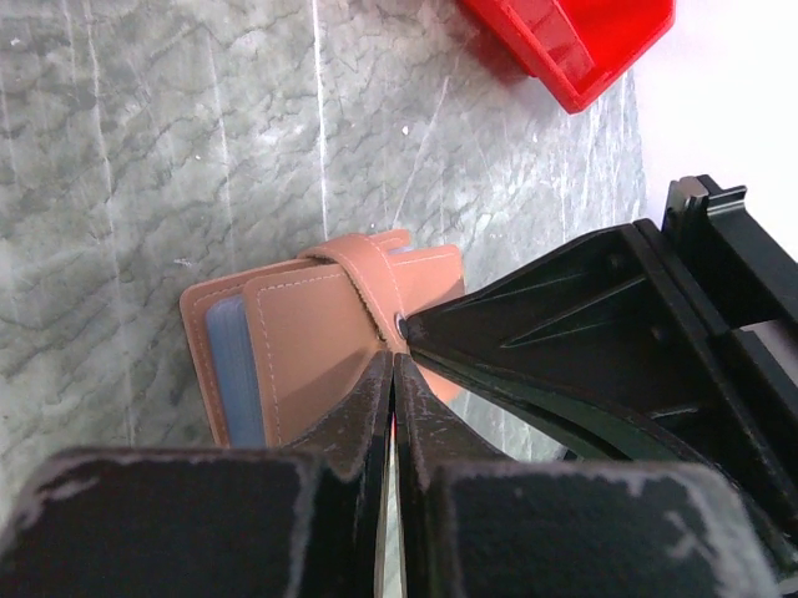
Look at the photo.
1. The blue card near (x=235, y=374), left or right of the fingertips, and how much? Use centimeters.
4.8 cm left.
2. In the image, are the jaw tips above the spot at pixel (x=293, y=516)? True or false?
True.
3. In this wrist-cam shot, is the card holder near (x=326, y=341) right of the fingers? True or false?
false
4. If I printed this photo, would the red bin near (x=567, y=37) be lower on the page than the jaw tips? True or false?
False.
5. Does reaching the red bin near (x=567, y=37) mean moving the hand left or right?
Easy: right.
